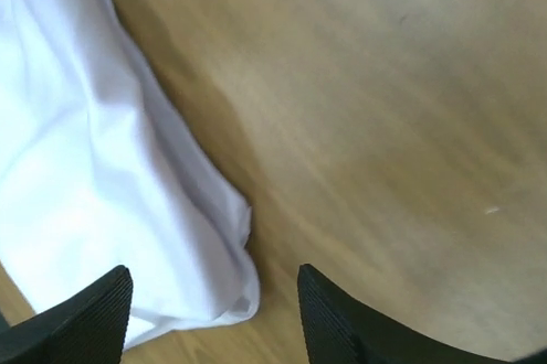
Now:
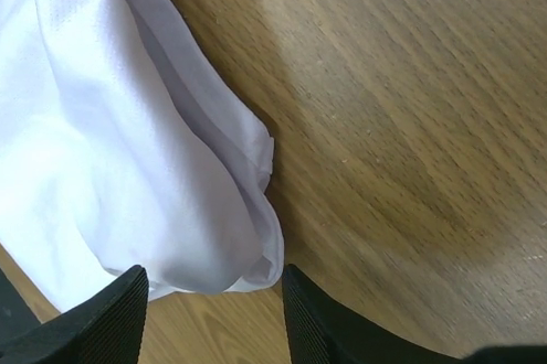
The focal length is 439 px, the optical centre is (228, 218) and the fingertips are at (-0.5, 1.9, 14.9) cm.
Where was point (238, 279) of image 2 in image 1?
[224, 313]
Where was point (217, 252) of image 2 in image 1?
[209, 291]
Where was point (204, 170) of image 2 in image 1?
[202, 232]
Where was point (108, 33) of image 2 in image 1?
[138, 141]
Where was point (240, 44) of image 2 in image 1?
[225, 144]
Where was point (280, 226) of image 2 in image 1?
[256, 273]
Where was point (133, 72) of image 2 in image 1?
[154, 166]
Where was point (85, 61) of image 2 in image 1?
[120, 158]
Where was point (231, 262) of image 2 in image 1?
[219, 299]
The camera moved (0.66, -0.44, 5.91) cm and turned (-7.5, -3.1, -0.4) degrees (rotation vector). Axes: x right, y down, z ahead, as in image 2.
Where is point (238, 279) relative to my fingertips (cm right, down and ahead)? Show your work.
In image 1: (224, 313)
Lens distortion: small
Without the rotation = (224, 313) rotated by (7.5, 3.1, 0.4) degrees = (247, 254)
Parallax in y = 254 − 279 = -25 px
Pixels from centre = 254 − 218 = 36 px
Depth = (focal length × move down − pixels from centre × move ahead) / parallax = (439 × (-0.44) − 36 × 5.91) / (-25) = (-193.16 − 212.76) / (-25) = -405.92 / (-25) = 16.2 cm
Right of the camera = (x − centre x) × depth / focal length = (238 − 228) × 16.2 / 439 = 0.4 cm
Down from the camera = (y − centre y) × depth / focal length = (279 − 218) × 16.2 / 439 = 2.3 cm
Offset = (right, down, depth) − fingertips = (0.4, 2.3, 16.2) − (-0.5, 1.9, 14.9) = (0.9, 0.4, 1.3) cm
If I closed now, would that point be between the fingertips? maybe
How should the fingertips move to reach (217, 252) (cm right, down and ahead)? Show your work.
In image 1: (209, 291)
Lens distortion: small
Without the rotation = (209, 291) rotated by (7.5, 3.1, 0.4) degrees = (233, 233)
Parallax in y = 233 − 252 = -19 px
Pixels from centre = 233 − 218 = 15 px
Depth = (focal length × move down − pixels from centre × move ahead) / parallax = (439 × (-0.44) − 15 × 5.91) / (-19) = (-193.16 − 88.65) / (-19) = -281.81 / (-19) = 14.8 cm
Right of the camera = (x − centre x) × depth / focal length = (217 − 228) × 14.8 / 439 = -0.4 cm
Down from the camera = (y − centre y) × depth / focal length = (252 − 218) × 14.8 / 439 = 1.1 cm
Offset = (right, down, depth) − fingertips = (-0.4, 1.1, 14.8) − (-0.5, 1.9, 14.9) = (0.1, -0.8, -0.1) cm
If I closed now, would that point be between the fingertips? maybe
